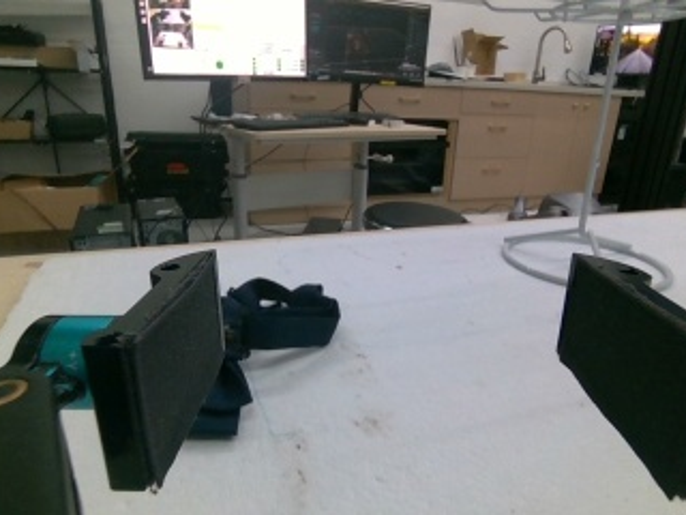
Find which of pixel (x=183, y=350) and pixel (x=314, y=230) lies farther from the camera. pixel (x=314, y=230)
Find which of pixel (x=69, y=168) and pixel (x=286, y=252) lies farther from the camera. pixel (x=69, y=168)
Find which of pixel (x=1, y=307) and pixel (x=22, y=101) lies farther from the camera. pixel (x=22, y=101)
Checking: how far is pixel (x=421, y=121) from my camera right now, in feet? Leave out the unit. 9.5
